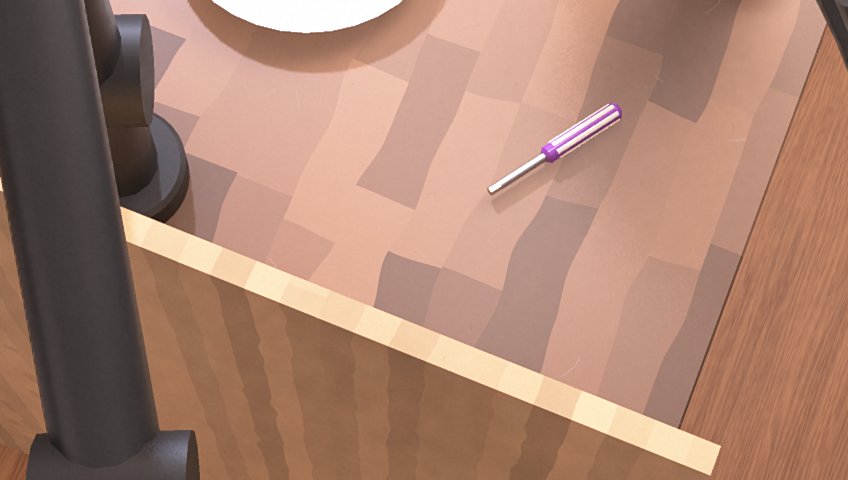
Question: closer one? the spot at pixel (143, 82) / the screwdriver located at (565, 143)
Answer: the spot at pixel (143, 82)

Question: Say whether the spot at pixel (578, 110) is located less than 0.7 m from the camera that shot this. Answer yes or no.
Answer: no

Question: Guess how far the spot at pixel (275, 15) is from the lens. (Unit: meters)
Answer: approximately 1.41 m

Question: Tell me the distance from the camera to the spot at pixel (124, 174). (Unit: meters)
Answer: approximately 1.29 m

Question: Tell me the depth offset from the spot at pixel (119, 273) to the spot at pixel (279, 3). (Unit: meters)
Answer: approximately 0.50 m

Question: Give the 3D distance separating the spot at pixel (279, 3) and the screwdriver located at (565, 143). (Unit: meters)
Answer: approximately 0.27 m

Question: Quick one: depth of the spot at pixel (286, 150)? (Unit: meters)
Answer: approximately 1.38 m

